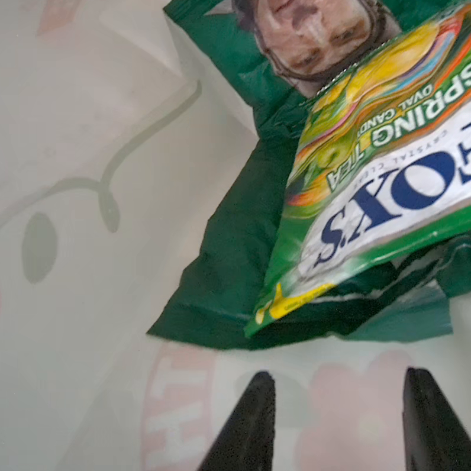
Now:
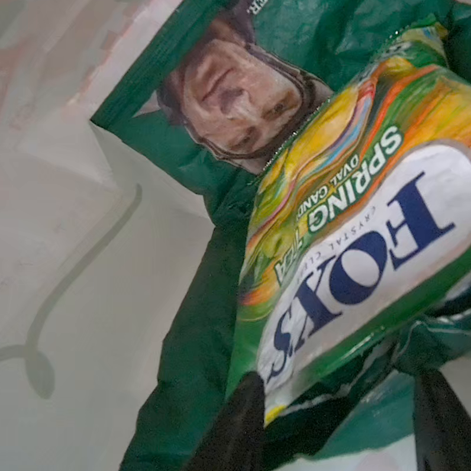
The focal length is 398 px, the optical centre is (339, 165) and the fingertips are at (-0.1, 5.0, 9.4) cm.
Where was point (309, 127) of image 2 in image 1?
[376, 57]
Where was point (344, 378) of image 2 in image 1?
[377, 284]
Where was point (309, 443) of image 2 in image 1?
[340, 327]
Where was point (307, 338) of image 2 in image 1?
[363, 232]
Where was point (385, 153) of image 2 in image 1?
[464, 84]
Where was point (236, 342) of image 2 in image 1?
[281, 234]
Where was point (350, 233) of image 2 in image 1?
[416, 151]
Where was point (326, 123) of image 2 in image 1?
[397, 54]
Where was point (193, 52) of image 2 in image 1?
out of view
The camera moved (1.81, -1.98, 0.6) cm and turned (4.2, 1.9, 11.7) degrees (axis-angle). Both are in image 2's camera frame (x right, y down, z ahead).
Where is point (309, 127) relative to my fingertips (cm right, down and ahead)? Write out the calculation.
Same point in image 1: (376, 57)
Lens distortion: small, but non-square pixels can throw off triangulation
Depth by eye ≈ 18.9 cm
Right of the camera = (x - centre x) · depth / focal length = (309 - 339) · 18.9 / 398 = -1.4 cm
Down from the camera = (y - centre y) · depth / focal length = (127 - 165) · 18.9 / 398 = -1.8 cm
Offset = (right, down, depth) - fingertips = (-1.4, -1.8, 18.9) - (-0.1, 5.0, 9.4) = (-1.3, -6.8, 9.5) cm
If I closed now, would that point be between the fingertips? no
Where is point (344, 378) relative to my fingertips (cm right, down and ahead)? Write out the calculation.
Same point in image 1: (377, 284)
Lens distortion: small, but non-square pixels can throw off triangulation
Depth by eye ≈ 11.9 cm
Right of the camera ≈ 0.2 cm
Down from the camera ≈ 5.9 cm
Offset = (right, down, depth) - fingertips = (0.2, 5.9, 11.9) - (-0.1, 5.0, 9.4) = (0.3, 0.9, 2.5) cm
If I closed now, would that point be between the fingertips? no
